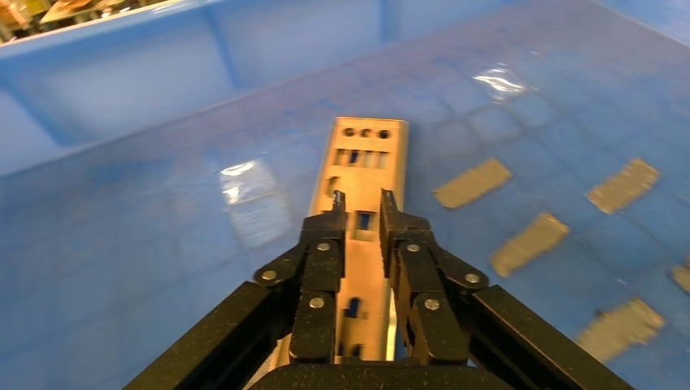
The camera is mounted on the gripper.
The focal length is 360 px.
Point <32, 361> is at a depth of 16.2 cm.
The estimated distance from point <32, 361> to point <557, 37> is 40.2 cm.
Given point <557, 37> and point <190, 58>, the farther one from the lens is point <557, 37>.
